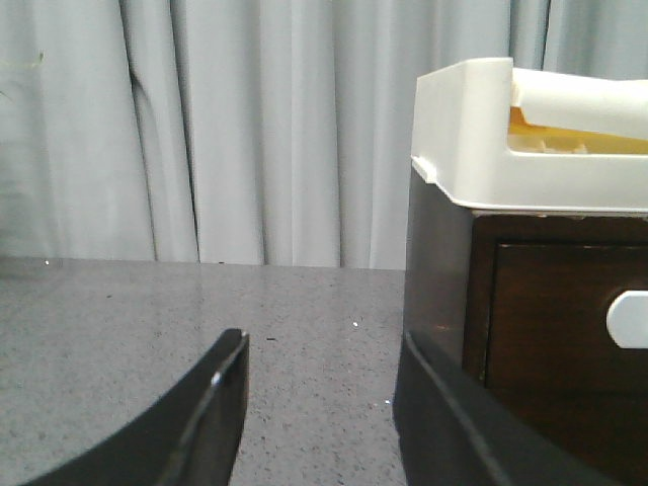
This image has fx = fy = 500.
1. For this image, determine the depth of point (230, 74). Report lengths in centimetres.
73.4 centimetres.
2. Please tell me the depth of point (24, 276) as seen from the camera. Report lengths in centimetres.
77.1 centimetres.
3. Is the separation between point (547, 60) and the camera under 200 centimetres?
Yes.
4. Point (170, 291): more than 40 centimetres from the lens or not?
Yes.
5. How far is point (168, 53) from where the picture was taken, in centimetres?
73.4 centimetres.
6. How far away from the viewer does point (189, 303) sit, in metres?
0.670 metres.
